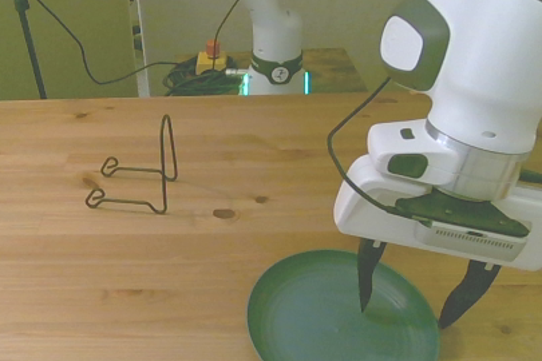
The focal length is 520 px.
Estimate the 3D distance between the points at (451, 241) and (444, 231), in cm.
1.2
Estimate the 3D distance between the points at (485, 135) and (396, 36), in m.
0.124
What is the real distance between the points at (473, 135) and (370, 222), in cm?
12.6
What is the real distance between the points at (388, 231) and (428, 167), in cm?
8.4
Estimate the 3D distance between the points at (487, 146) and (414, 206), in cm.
9.2
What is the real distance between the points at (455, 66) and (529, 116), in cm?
6.7
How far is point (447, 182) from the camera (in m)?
0.440
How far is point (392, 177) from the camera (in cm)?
46.2
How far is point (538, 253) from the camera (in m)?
0.474
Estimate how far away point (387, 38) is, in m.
0.504
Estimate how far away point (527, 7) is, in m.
0.379
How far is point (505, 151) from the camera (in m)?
0.416
